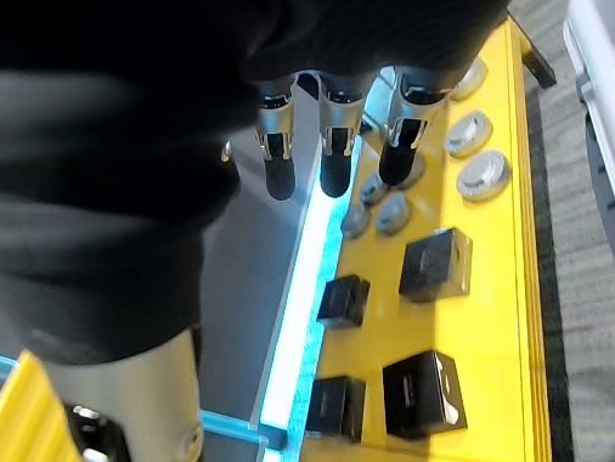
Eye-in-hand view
How far apart are pixel (445,298) and pixel (509,74) in real space, point to point in metres?
0.470
how far between pixel (393,153) and pixel (388,51)
I need it in metres.
0.092
Need to know the nearer one: pixel (509,152) or pixel (388,51).
pixel (388,51)
What's the depth to pixel (4,255) in metres?
0.061
